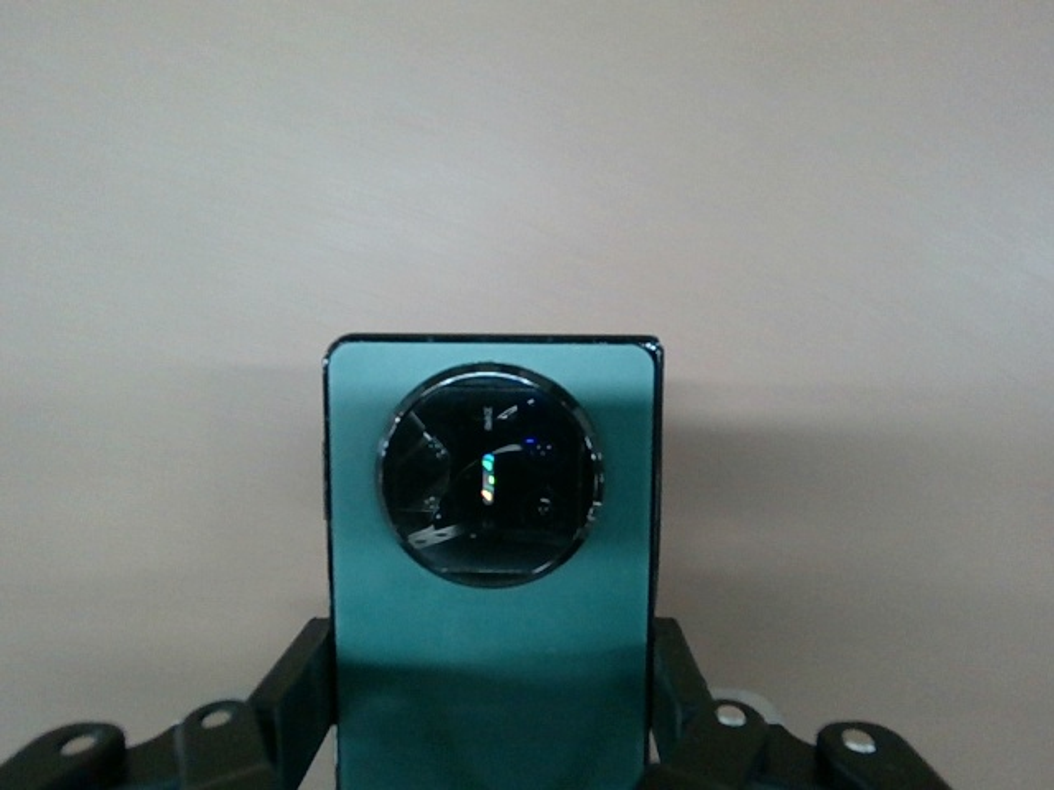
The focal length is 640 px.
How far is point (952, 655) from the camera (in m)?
0.225
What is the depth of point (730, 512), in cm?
21.6
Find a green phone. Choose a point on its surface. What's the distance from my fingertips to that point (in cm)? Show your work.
Where the fingertips would meet: at (492, 643), depth: about 16.4 cm
Green phone: at (491, 461), depth: about 13.0 cm
Forward = object depth - fingertip depth = 13.0 - 16.4 = -3.4 cm
Right of the fingertips: about 0.2 cm
Down from the fingertips: about -5.0 cm
Straight-line distance = sqrt(forward^2 + right^2 + down^2) = sqrt((-3.4)^2 + 0.2^2 + (-5.0)^2) = 6.0 cm
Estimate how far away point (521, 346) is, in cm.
13.1
